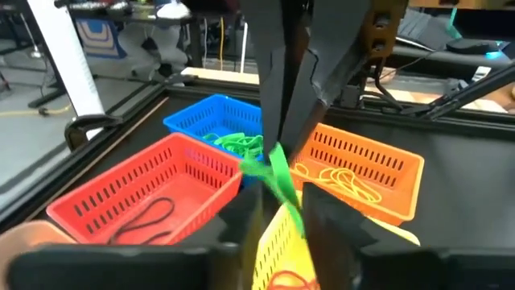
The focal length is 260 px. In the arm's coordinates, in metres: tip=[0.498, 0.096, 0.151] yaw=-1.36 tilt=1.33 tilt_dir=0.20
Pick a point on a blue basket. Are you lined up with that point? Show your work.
Blue basket: pixel (214, 117)
Going straight down, the gripper lands at: (284, 193)
Gap right in the image ≈ -0.083 m
Gap up in the image ≈ 0.299 m
Image right, in the arm's axes = (cos(yaw), sin(yaw)) = (cos(-1.36), sin(-1.36)) = (0.209, -0.978)
Image up, in the arm's axes = (-sin(yaw), cos(yaw)) = (0.978, 0.209)
Move = gap right × image right + gap up × image up = -0.083 × (0.209, -0.978) + 0.299 × (0.978, 0.209) = (0.275, 0.144) m
New position = tip + move = (0.498, 0.096) + (0.275, 0.144) = (0.773, 0.240) m
Length of the move = √(0.275² + 0.144²) = 0.310 m
Lined up (within 0.02 m)? 0.310 ≥ 0.02, so no
